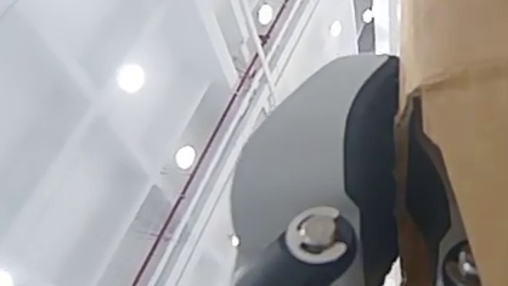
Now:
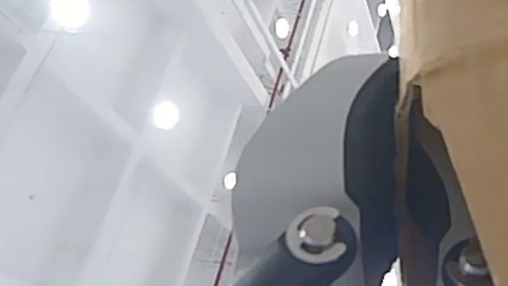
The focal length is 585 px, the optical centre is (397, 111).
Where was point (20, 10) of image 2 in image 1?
out of view
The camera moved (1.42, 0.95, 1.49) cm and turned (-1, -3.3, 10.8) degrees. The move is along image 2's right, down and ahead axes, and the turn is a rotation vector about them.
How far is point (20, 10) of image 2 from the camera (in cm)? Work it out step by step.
In image 1: out of view, so can't triangulate
Estimated depth ≈ 470.9 cm
